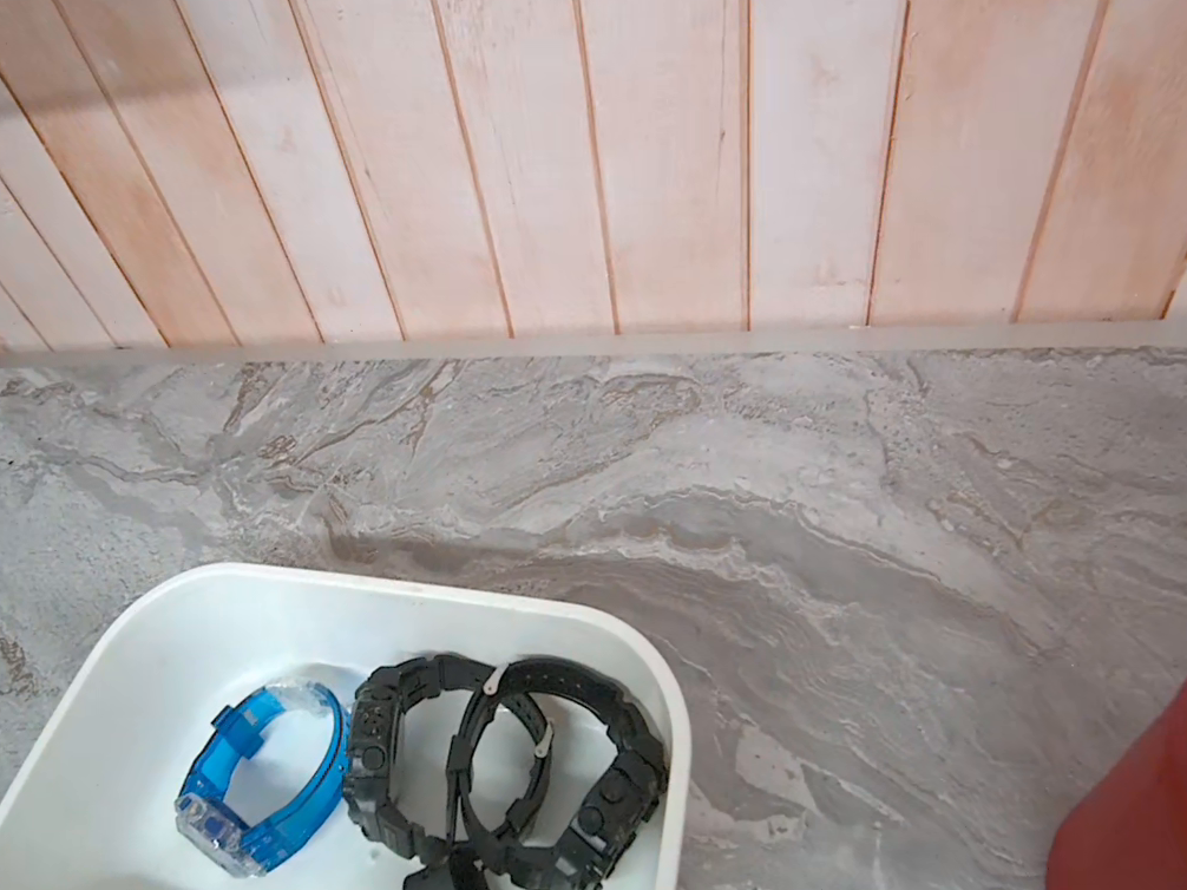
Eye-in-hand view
To pick up the blue translucent watch, how wide is it across (centimeters)? A rough figure will do.
Answer:
Approx. 8 cm
If I drew a straight line from the blue translucent watch at pixel (x=244, y=848) to the white storage box at pixel (x=86, y=883), how long would it be (centimeters)? A rough figure will do.
Answer:
Approx. 7 cm
